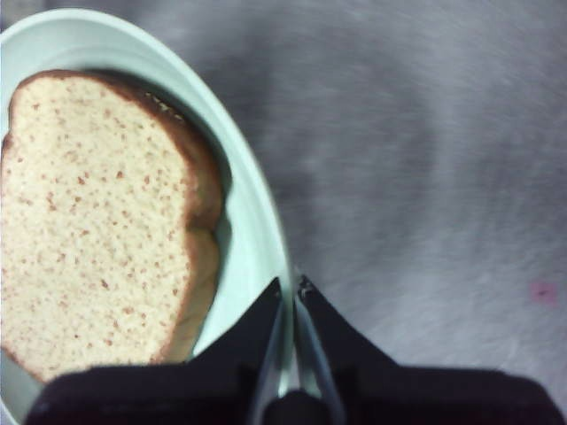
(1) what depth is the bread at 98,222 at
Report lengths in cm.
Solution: Maybe 16.8 centimetres.
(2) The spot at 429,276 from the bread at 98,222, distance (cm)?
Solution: My estimate is 15.4 centimetres.
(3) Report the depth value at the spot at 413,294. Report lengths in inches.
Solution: It's 7.9 inches away.
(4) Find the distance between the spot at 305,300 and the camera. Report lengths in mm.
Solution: About 111 millimetres.
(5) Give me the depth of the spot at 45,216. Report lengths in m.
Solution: 0.178 metres.
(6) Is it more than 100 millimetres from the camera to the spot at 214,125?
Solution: yes
